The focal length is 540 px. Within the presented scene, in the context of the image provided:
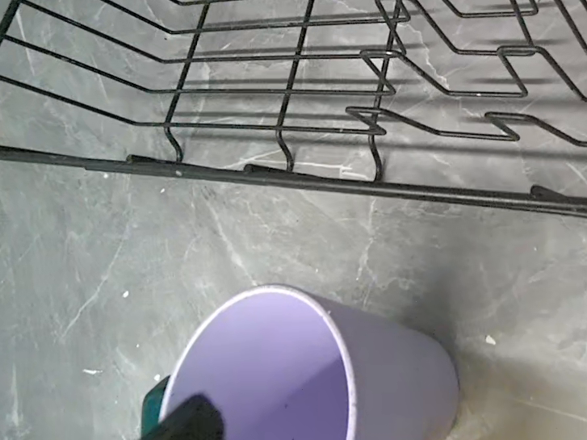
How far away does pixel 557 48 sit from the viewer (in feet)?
0.99

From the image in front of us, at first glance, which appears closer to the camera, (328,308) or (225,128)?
(328,308)

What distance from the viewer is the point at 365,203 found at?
0.37 m

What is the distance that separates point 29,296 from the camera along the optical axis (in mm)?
549

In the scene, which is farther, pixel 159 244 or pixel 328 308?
pixel 159 244

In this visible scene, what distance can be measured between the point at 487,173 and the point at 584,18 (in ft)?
0.36

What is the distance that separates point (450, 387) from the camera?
296 millimetres

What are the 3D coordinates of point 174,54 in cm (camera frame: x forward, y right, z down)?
(51.8, -9.8, -13.9)

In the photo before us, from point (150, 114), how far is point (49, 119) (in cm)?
13.1

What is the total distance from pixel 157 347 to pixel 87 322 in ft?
0.25

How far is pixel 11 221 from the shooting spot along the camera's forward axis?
1.935 feet

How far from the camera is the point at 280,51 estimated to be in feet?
1.45

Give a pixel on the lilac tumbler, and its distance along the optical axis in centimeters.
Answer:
[295,423], 29.9 centimeters

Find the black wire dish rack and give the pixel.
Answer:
(328, 180)

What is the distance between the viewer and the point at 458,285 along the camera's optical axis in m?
0.32

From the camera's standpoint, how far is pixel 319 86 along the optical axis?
0.41m

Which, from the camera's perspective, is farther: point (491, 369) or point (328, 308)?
point (491, 369)

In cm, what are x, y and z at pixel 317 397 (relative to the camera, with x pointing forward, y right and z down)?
(31.3, 1.7, 8.4)

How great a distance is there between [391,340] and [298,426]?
7.4 centimetres
